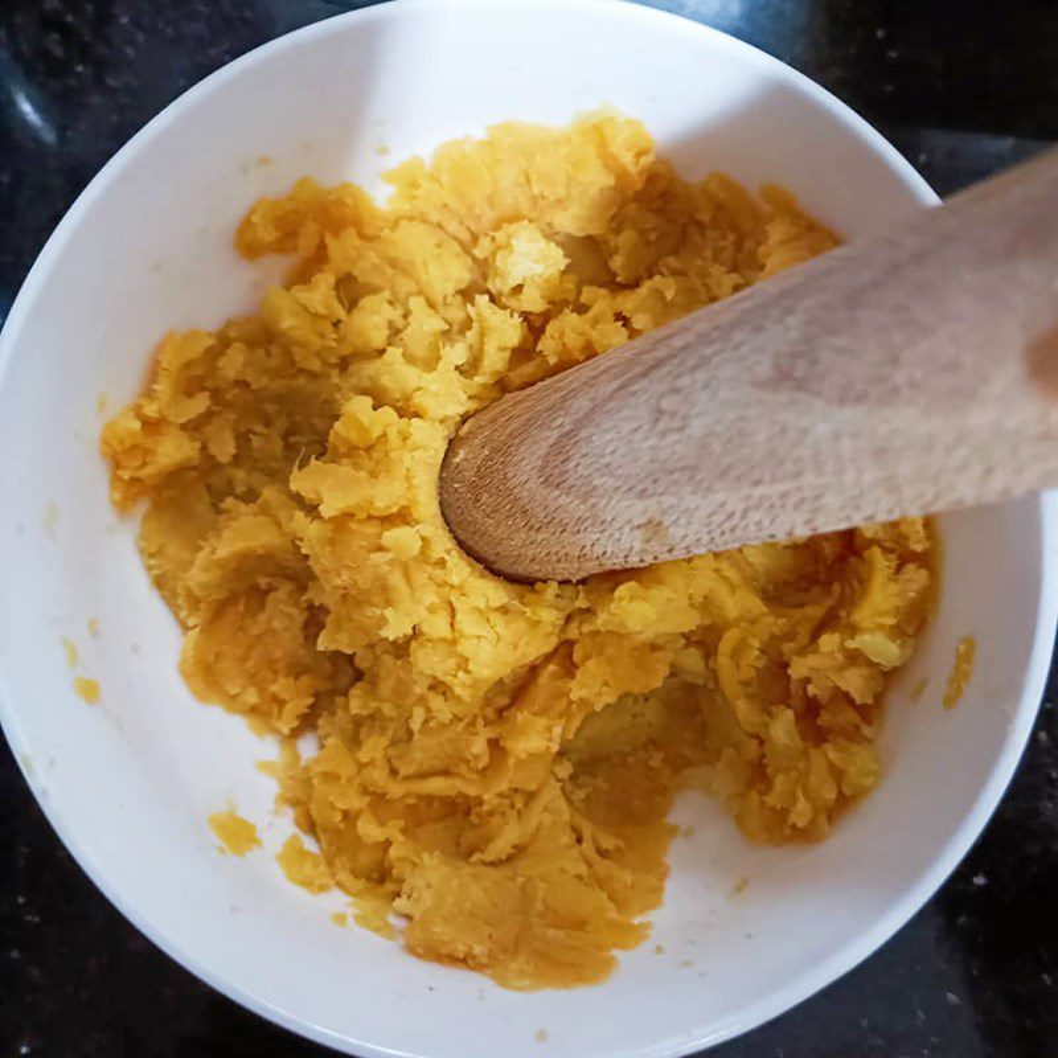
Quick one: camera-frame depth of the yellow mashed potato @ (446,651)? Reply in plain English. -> Looking through the camera, the yellow mashed potato @ (446,651) is about 28.9 centimeters away.
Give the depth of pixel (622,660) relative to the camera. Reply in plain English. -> Looking through the camera, pixel (622,660) is about 29.1 centimeters away.
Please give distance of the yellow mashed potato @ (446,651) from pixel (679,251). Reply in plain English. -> Going straight from the yellow mashed potato @ (446,651) to pixel (679,251) covers 8.4 centimeters.
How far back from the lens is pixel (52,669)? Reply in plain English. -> Pixel (52,669) appears at a camera distance of 27.1 centimeters.
